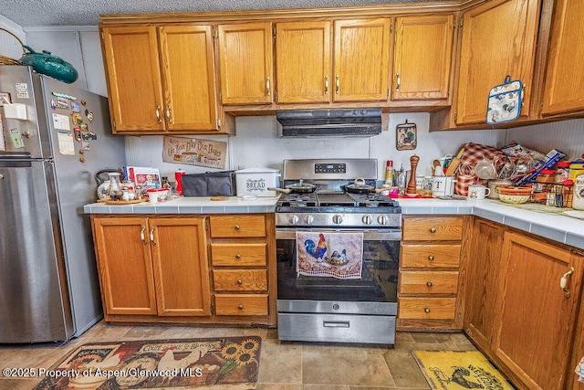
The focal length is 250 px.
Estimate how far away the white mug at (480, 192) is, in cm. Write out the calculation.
Edges: (467, 191), (490, 192)
Actual size ≈ 16.3 cm
Size in the image = √((490 - 467)² + (192 - 191)²) = 23 px
Depth = focal length × actual size / size in the image = 250 × 16.3 / 23 = 177.2 cm
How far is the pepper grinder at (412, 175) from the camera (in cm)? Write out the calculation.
Edges: (415, 154), (410, 196)
Actual size ≈ 32.0 cm
Size in the image = √((415 - 410)² + (196 - 154)²) = 42 px
Depth = focal length × actual size / size in the image = 250 × 32.0 / 42 = 190.5 cm
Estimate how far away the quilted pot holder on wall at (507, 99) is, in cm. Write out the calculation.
Edges: (507, 75), (507, 122)
Actual size ≈ 29.0 cm
Size in the image = 122 - 75 = 47 px
Depth = focal length × actual size / size in the image = 250 × 29.0 / 47 = 154.3 cm
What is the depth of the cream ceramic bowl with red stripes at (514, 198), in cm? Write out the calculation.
Edges: (498, 196), (530, 198)
Actual size ≈ 19.8 cm
Size in the image = √((530 - 498)² + (198 - 196)²) = 32 px
Depth = focal length × actual size / size in the image = 250 × 19.8 / 32 = 154.7 cm
